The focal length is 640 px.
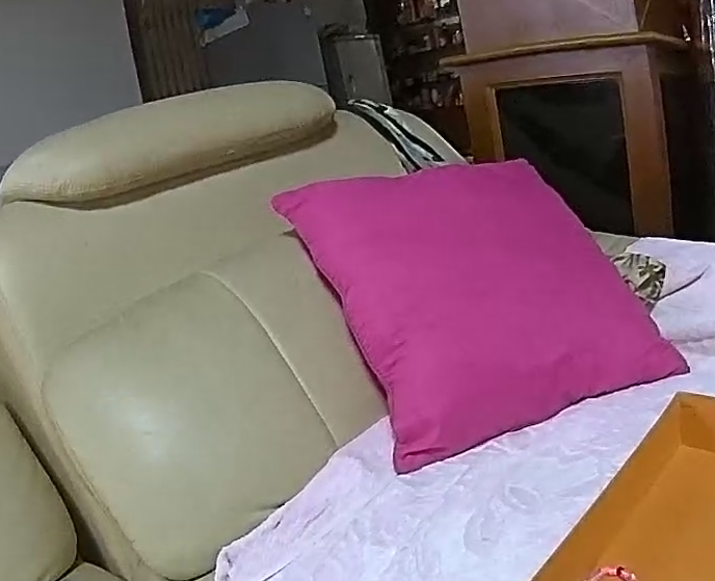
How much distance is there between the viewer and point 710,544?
1.368ft

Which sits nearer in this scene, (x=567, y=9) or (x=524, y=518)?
(x=524, y=518)

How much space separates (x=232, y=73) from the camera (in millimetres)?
4474

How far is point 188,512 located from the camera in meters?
0.60

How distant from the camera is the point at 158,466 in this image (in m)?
0.61

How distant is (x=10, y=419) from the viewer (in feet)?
2.27

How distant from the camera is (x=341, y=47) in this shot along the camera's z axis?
15.867 ft

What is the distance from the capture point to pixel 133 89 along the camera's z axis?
13.712ft

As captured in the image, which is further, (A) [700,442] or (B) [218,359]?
(B) [218,359]

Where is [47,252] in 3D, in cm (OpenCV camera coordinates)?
(-37.4, -6.4, 71.4)

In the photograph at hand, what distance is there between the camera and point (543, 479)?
1.866 ft

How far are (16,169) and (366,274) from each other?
48.6cm

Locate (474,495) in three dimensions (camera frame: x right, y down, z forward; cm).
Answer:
(11.0, 19.1, 57.1)

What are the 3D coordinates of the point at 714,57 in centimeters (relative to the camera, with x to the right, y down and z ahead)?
(70.5, -52.4, 111.1)

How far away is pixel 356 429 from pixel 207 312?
0.702 feet

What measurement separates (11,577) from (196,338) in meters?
0.34

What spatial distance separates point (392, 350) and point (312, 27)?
4.29 meters

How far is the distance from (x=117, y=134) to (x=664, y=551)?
766mm

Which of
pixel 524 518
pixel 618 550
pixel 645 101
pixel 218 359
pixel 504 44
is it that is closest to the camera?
pixel 618 550

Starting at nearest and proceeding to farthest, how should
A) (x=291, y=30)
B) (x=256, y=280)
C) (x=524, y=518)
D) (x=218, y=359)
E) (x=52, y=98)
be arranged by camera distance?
(x=524, y=518)
(x=218, y=359)
(x=256, y=280)
(x=52, y=98)
(x=291, y=30)

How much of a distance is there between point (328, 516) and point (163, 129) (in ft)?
1.77

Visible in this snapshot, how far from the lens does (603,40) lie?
103.9 cm

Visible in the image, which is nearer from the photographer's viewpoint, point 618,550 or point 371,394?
point 618,550
